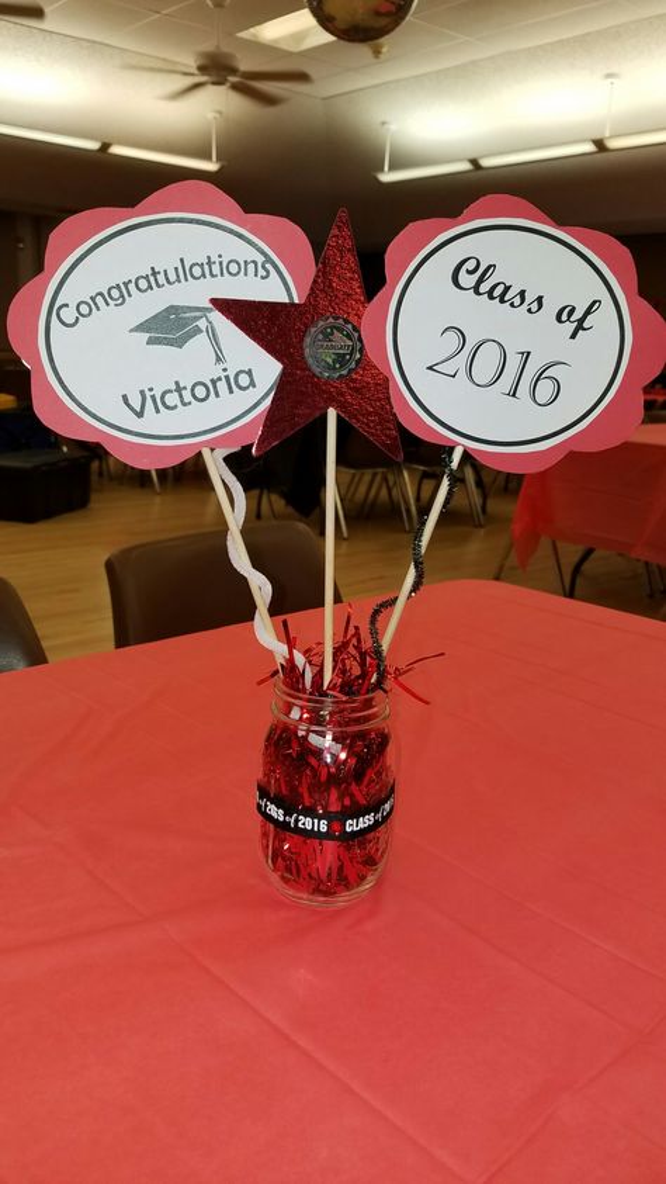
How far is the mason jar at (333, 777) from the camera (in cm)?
68.1
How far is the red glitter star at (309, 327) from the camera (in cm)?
73.4
